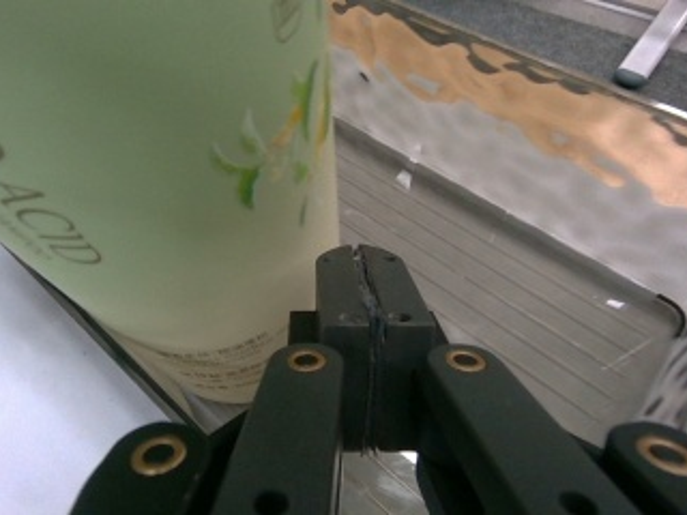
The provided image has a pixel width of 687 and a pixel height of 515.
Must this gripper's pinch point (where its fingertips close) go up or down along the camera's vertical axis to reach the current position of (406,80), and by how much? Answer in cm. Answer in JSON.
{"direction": "up", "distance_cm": 8.0}

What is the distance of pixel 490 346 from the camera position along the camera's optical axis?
18.5cm

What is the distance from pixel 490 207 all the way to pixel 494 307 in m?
0.049

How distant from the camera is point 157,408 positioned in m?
0.176

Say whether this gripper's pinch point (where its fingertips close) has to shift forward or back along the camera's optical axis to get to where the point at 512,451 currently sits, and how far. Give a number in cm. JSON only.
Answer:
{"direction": "back", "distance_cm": 5.8}

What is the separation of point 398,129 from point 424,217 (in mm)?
45

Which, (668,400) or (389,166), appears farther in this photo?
(389,166)

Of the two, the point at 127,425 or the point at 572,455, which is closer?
the point at 572,455

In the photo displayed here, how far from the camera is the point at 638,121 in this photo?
149 mm

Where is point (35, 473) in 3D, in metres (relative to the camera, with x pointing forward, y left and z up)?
(0.165, 0.114, -0.080)

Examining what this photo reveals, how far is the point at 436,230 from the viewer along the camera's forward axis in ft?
0.695

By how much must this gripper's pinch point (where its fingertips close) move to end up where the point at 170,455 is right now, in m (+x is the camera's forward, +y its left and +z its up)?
(-0.056, 0.023, -0.018)

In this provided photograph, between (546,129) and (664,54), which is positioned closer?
(546,129)

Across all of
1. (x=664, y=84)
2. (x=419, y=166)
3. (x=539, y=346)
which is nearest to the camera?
(x=539, y=346)

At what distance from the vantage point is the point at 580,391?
0.176 meters

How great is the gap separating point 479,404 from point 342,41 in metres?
0.182

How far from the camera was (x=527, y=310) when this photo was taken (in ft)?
0.631

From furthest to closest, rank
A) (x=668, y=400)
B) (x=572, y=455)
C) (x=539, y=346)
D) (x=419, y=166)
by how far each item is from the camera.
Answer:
(x=419, y=166) > (x=539, y=346) > (x=668, y=400) > (x=572, y=455)

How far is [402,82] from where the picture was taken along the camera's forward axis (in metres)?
0.199

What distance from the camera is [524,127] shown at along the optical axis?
0.579 feet

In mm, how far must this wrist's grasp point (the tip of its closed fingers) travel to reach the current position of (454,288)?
96

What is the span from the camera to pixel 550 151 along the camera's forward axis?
0.177 meters

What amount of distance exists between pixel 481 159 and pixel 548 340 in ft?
0.258

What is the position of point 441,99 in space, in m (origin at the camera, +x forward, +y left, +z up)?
(0.192, -0.039, 0.064)

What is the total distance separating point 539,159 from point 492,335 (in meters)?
0.070

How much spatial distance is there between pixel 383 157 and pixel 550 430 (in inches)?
7.41

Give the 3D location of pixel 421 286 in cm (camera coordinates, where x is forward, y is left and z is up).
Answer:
(19.8, -3.3, -1.2)
